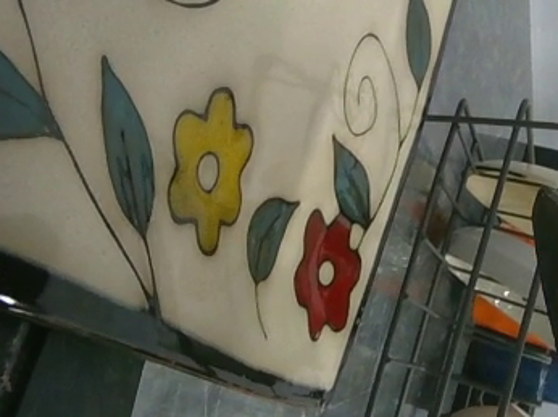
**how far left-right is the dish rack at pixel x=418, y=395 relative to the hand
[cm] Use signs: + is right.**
4.7

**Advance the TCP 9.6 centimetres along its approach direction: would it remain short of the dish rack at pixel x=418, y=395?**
No

